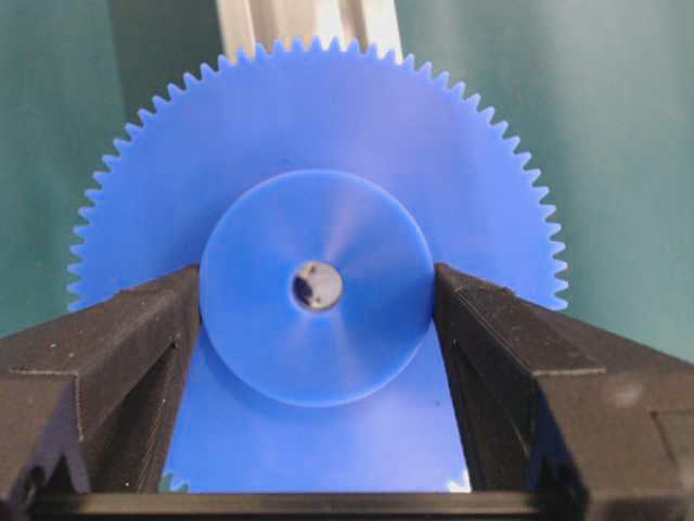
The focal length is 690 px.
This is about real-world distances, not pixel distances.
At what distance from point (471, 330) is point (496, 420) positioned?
1.7 centimetres

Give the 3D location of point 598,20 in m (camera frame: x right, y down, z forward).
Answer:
(0.080, -0.071, 0.208)

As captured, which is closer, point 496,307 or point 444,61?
point 496,307

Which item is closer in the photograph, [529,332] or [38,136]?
[529,332]

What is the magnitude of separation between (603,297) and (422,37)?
103mm

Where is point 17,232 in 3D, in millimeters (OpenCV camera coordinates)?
(-112, -8, 244)

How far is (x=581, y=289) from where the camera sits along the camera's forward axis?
0.227 metres

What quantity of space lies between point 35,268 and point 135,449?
0.140m

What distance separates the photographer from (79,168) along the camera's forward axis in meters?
0.237

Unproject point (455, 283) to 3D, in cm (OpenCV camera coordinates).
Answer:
(2.6, 0.6, 14.6)

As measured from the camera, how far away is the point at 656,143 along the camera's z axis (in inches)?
8.39

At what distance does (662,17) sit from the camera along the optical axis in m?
0.205

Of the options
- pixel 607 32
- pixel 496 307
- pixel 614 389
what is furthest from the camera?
pixel 607 32

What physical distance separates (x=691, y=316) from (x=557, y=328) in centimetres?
13.7

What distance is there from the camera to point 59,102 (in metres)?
0.232

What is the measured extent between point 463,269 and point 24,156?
16.3cm

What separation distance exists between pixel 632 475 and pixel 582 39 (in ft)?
0.542

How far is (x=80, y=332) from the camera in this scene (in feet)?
0.372

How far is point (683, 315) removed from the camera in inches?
8.87

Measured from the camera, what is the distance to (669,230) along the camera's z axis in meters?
0.219

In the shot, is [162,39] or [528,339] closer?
[528,339]

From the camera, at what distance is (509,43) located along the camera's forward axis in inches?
8.44

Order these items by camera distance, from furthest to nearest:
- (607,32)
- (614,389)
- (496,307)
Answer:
(607,32), (496,307), (614,389)
